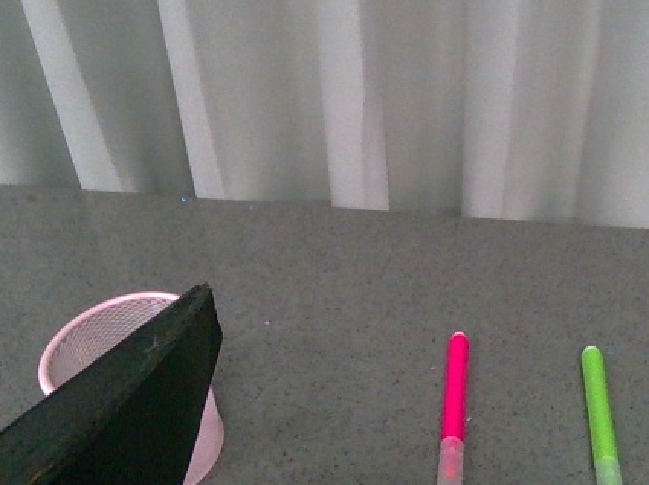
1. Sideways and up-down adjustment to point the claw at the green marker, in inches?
Adjust 4 inches to the right and 11 inches down.
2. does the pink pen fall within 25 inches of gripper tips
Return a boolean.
True
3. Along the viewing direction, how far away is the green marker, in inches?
It's about 15 inches away.
